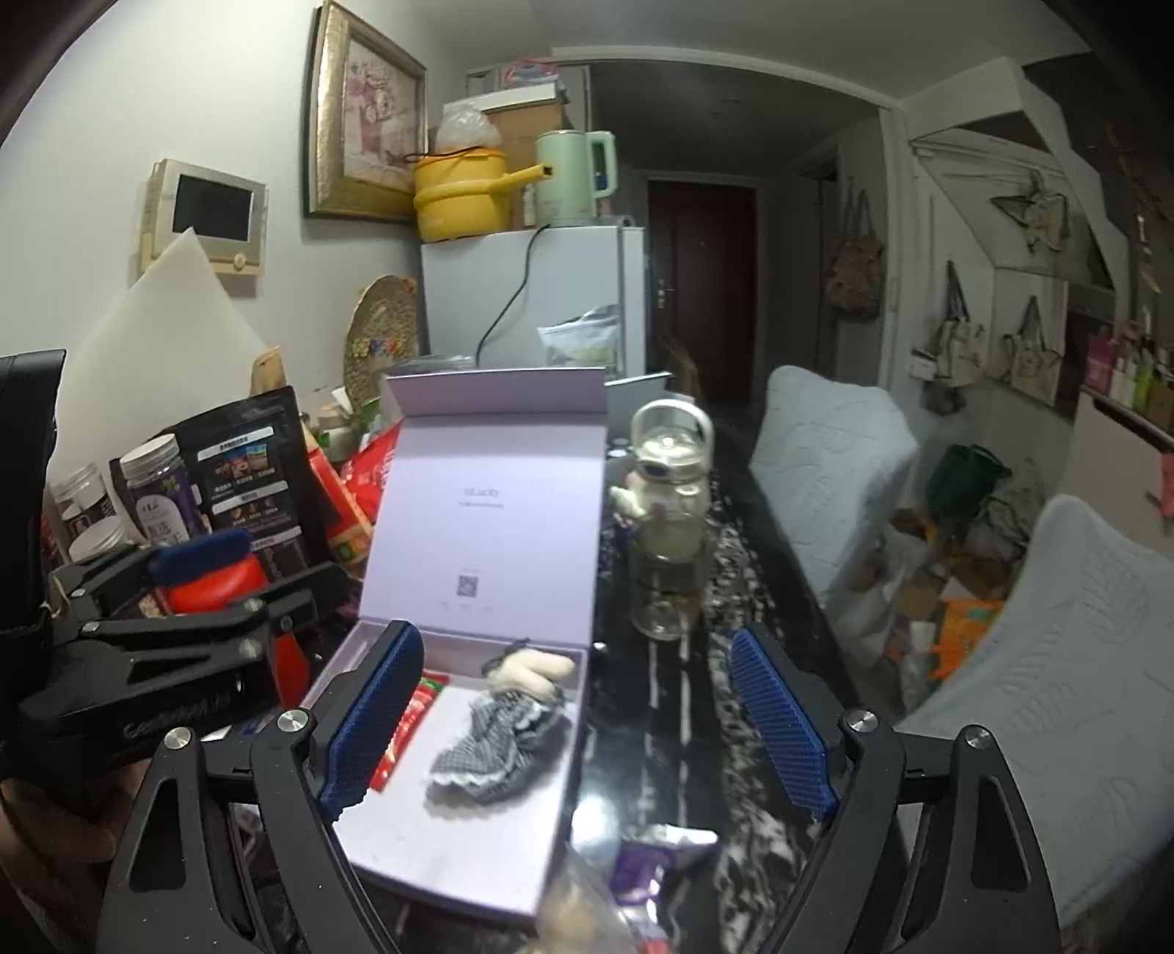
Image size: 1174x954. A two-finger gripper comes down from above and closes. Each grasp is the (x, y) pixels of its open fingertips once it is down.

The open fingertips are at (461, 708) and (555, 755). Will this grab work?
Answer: Yes

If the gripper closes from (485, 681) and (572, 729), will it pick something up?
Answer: No

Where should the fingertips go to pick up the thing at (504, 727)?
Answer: [[462, 710], [553, 754]]

